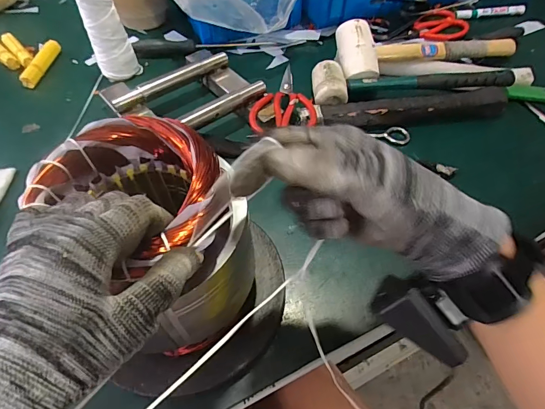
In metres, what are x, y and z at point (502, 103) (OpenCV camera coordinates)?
(0.315, -0.137, 0.502)

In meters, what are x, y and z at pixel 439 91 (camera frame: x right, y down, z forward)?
(0.236, -0.160, 0.525)

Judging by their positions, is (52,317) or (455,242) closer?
(52,317)

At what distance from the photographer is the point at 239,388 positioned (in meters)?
0.336

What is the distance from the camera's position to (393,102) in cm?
51.6

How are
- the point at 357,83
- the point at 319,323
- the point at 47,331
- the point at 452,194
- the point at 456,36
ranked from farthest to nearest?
the point at 456,36
the point at 357,83
the point at 319,323
the point at 452,194
the point at 47,331

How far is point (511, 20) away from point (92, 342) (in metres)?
0.807

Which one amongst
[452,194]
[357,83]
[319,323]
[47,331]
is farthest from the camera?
[357,83]

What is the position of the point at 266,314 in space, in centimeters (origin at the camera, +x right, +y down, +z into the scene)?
(-0.6, 10.6, 36.7)

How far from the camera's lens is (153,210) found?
8.65 inches

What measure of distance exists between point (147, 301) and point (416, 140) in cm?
42.6

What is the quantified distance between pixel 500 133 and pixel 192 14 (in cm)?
47.9

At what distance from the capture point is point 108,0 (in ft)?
1.739

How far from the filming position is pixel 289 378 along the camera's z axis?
0.348 m

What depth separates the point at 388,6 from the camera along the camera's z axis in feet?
2.248

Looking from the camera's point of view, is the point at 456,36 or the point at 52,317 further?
the point at 456,36

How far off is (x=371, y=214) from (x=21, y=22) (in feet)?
2.634

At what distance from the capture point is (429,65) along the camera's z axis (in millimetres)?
578

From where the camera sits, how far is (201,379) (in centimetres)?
33.0

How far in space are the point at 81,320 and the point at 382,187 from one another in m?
0.162

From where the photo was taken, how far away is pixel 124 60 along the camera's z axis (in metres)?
0.585

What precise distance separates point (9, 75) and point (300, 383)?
630 millimetres

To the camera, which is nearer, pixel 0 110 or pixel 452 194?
pixel 452 194
